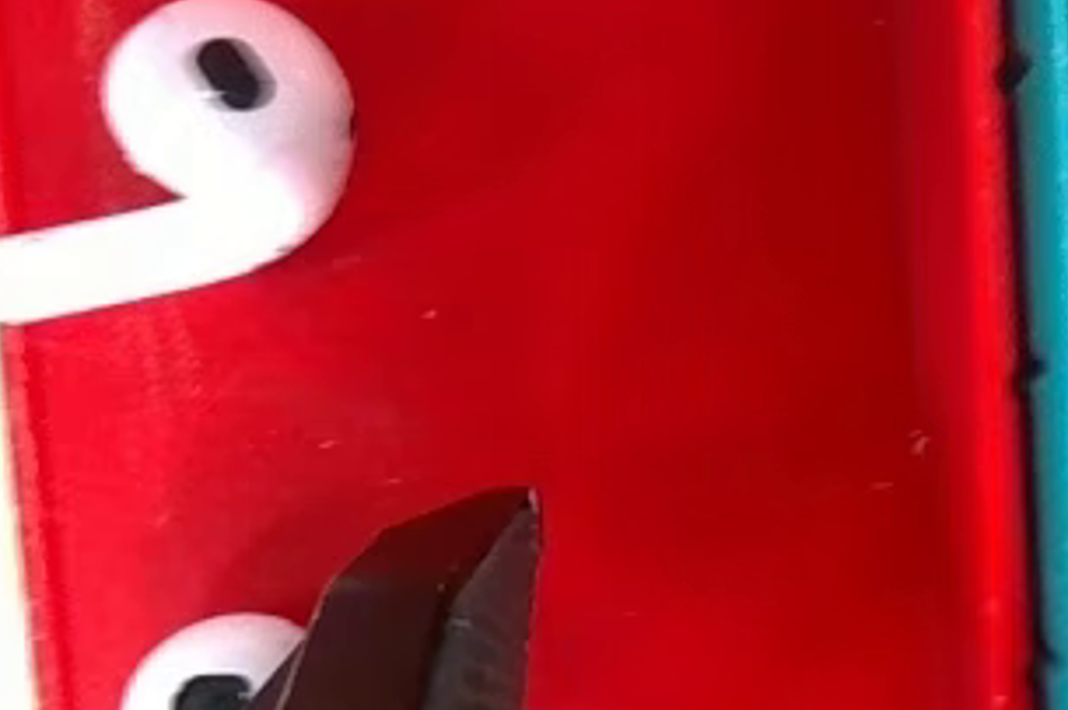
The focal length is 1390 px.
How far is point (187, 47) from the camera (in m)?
0.101
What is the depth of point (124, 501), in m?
0.121
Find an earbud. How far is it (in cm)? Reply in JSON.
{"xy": [229, 103], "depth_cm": 10.0}
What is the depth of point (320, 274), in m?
0.121
